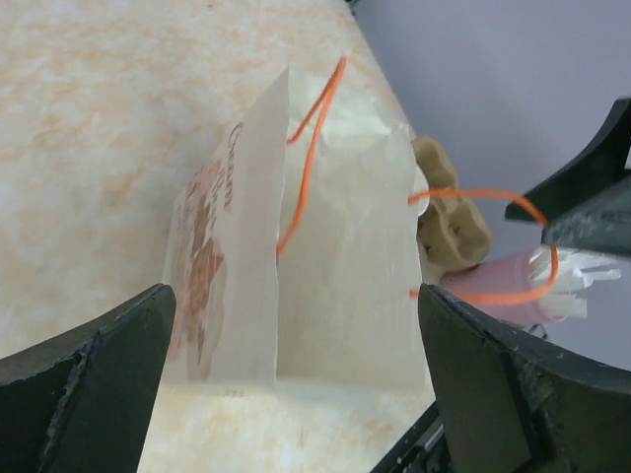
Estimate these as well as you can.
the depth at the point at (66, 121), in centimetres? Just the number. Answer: 45.5
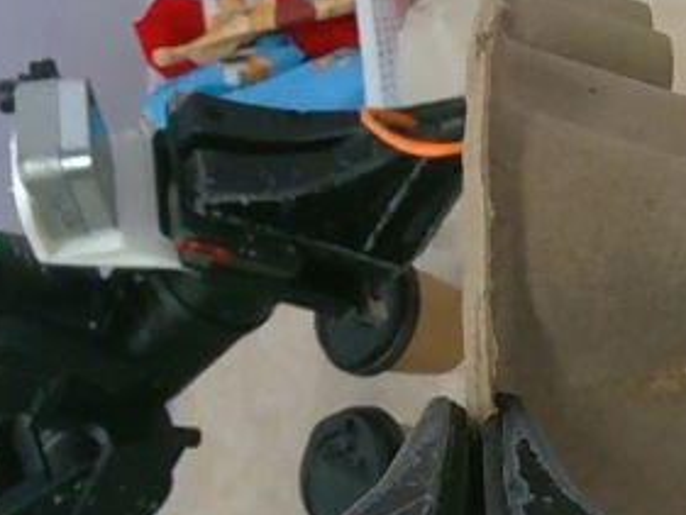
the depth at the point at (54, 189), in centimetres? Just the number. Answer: 36.4
